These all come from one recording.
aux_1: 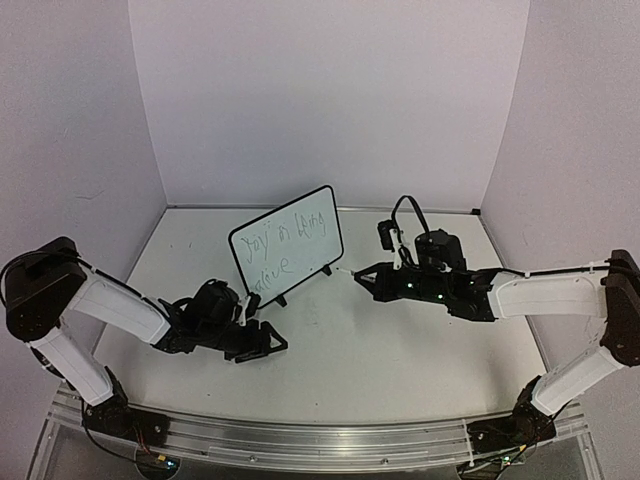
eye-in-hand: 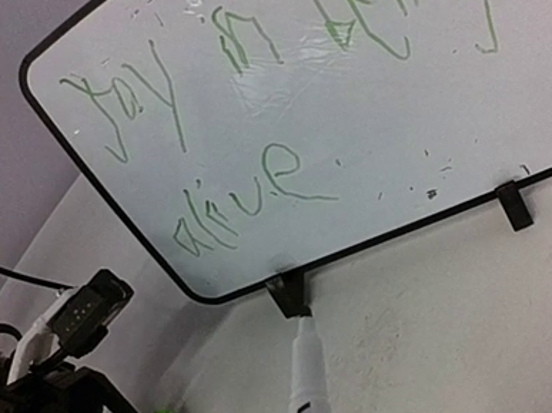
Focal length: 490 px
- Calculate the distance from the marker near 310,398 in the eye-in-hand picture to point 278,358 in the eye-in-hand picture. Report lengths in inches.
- The marker near 310,398 in the eye-in-hand picture and point 278,358 in the eye-in-hand picture are 8.6 inches apart.
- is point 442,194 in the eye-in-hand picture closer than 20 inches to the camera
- yep
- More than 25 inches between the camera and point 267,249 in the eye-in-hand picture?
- nope
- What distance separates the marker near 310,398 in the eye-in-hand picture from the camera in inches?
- The distance between the lens and the marker near 310,398 in the eye-in-hand picture is 4.0 inches.
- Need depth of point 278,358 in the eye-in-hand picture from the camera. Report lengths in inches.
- Point 278,358 in the eye-in-hand picture appears at a camera distance of 12.3 inches.
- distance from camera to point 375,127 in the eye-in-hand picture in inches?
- The range from the camera to point 375,127 in the eye-in-hand picture is 10.2 inches.
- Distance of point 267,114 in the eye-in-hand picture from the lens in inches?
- As far as I can tell, point 267,114 in the eye-in-hand picture is 10.3 inches from the camera.
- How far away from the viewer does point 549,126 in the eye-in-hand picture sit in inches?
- From the lens, point 549,126 in the eye-in-hand picture is about 9.4 inches away.
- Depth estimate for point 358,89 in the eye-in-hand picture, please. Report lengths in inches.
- Point 358,89 in the eye-in-hand picture has a depth from the camera of 9.8 inches.
